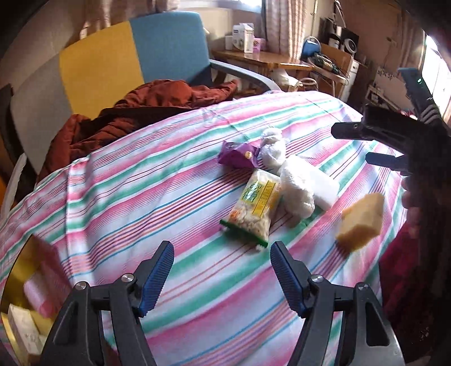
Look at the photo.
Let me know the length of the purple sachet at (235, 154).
5.8 centimetres
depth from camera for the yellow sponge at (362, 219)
15.2 centimetres
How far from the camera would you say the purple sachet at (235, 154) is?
25.0 centimetres
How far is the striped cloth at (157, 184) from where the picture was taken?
24.6 centimetres
